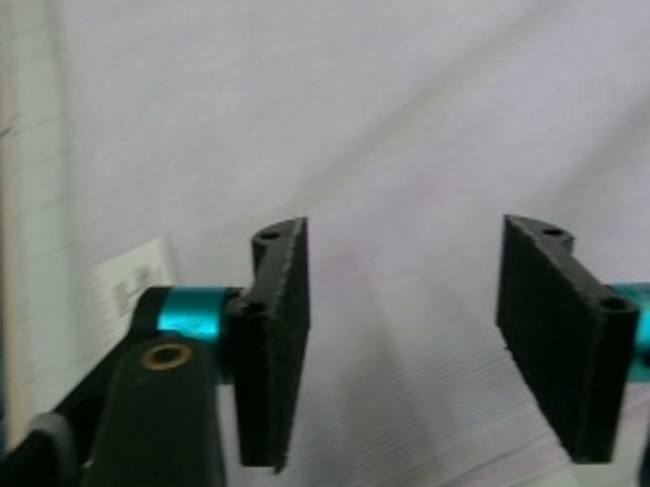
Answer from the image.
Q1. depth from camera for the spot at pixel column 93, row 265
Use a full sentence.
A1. The camera sees the spot at pixel column 93, row 265 at a depth of 16.0 cm.

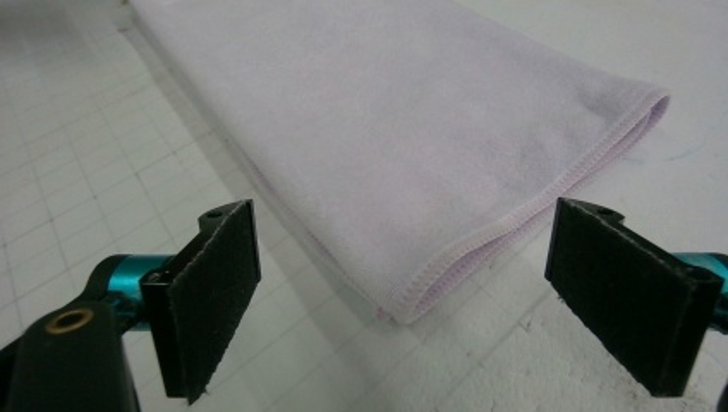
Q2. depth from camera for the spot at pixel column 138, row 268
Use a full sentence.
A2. The camera sees the spot at pixel column 138, row 268 at a depth of 7.5 cm.

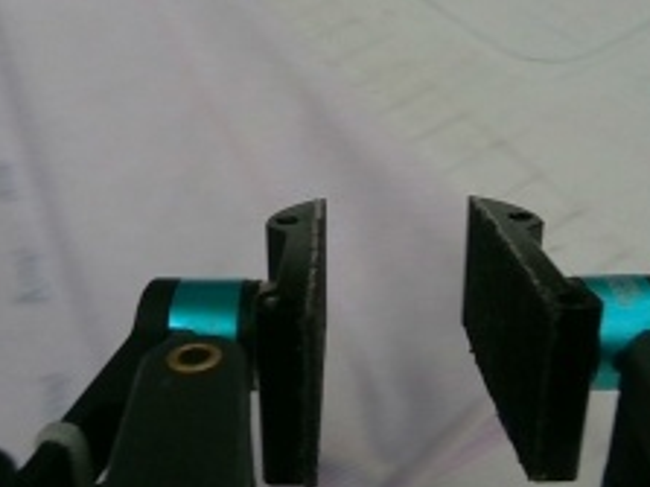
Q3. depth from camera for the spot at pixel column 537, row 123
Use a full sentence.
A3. The camera sees the spot at pixel column 537, row 123 at a depth of 22.6 cm.

